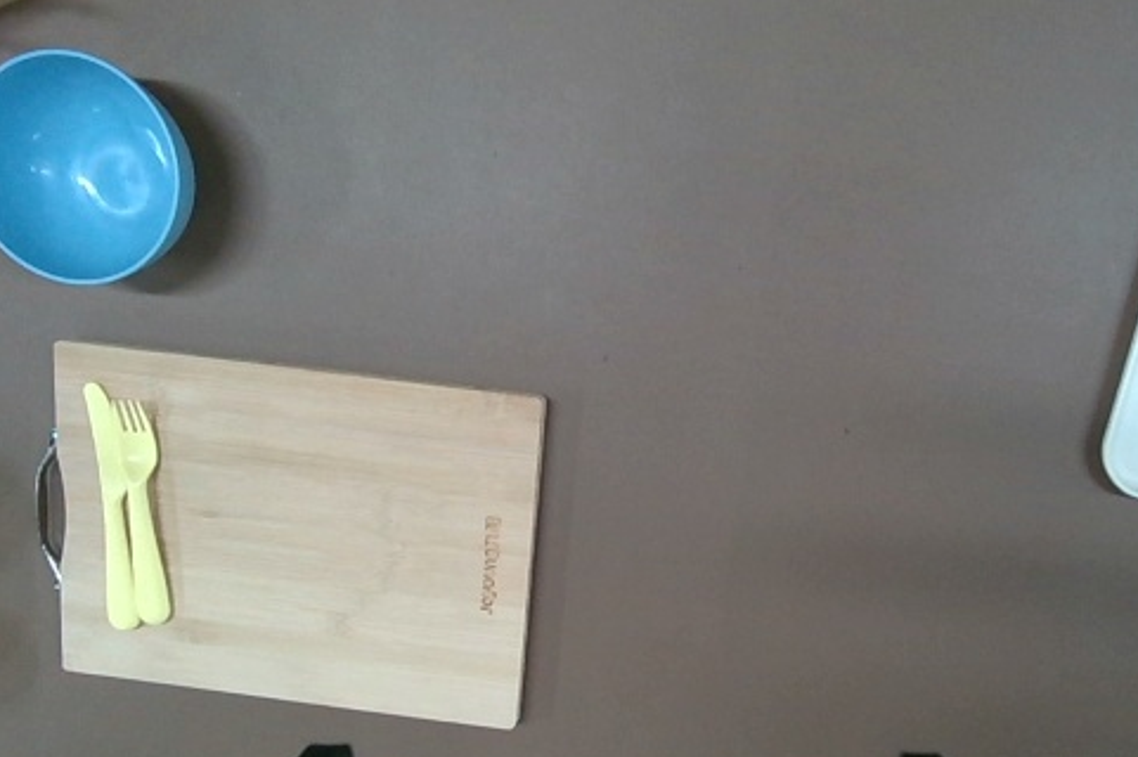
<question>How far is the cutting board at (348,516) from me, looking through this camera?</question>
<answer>62.0 cm</answer>
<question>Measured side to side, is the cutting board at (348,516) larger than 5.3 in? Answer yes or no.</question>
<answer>yes</answer>
